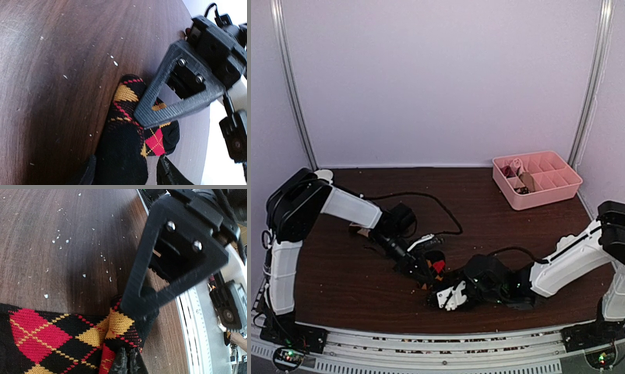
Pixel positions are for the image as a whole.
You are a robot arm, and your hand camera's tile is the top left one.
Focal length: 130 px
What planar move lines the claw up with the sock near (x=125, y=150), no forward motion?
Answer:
Aligning the claw with the sock near (x=125, y=150) in the gripper's own frame takes 1 mm to the left and 21 mm up.
